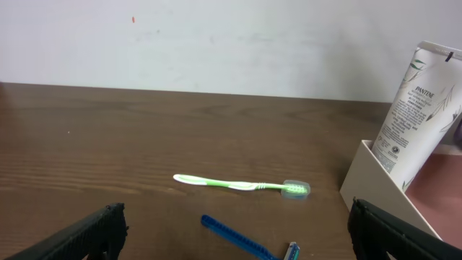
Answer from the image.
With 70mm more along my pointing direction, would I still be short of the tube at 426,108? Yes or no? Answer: yes
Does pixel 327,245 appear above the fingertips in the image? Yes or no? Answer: No.
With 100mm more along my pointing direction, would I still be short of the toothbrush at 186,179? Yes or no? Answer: yes
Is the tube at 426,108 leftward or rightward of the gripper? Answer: Right, that's it.
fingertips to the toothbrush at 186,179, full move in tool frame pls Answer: You'd move 6.7cm left, 14.1cm down and 20.4cm forward.
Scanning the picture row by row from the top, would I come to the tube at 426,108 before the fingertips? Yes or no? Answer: Yes.
